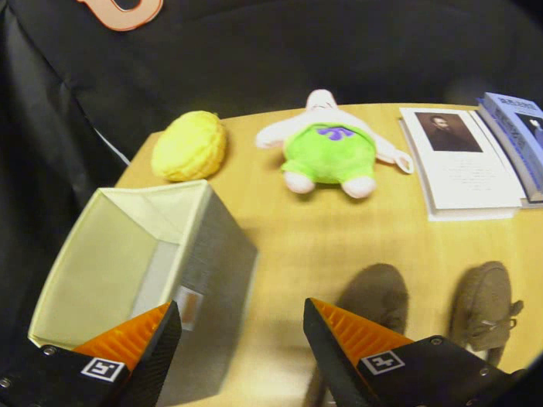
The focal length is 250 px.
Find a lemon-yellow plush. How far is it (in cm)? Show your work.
Pixel: (189, 150)
Edge pixels: (155, 145), (225, 145)
Span in pixels = 225 - 155 = 70 px
Real span ≈ 13.3 cm
Distance from the camera = focal length · real span / span in pixels = 250 · 13.3 / 70 = 47.5 cm
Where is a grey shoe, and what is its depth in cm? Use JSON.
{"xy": [374, 295], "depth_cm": 26.2}
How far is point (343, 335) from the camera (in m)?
0.09
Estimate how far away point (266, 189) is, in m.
0.44
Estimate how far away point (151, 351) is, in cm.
8.6
